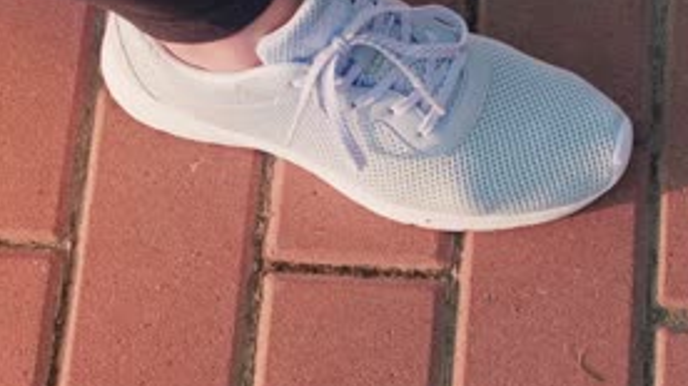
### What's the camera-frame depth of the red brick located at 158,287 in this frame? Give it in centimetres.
97.2

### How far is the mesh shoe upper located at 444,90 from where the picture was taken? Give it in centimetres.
92.1

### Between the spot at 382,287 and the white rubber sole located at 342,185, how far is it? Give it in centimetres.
5.7

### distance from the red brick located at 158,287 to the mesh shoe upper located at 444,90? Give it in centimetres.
18.7

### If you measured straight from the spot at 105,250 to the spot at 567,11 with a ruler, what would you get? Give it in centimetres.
27.7

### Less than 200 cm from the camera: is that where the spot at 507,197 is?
yes

